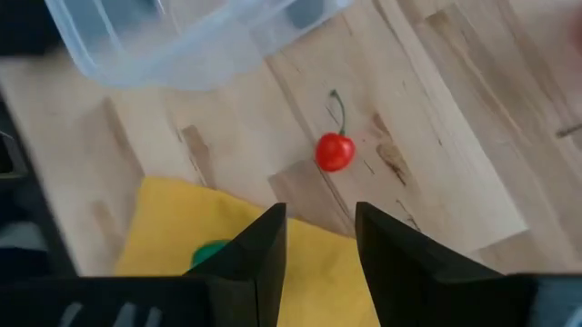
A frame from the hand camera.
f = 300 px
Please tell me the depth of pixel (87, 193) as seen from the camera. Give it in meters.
I'd say 0.243 meters.
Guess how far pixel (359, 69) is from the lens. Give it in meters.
That's 0.197 meters.
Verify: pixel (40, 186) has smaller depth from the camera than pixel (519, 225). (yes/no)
no
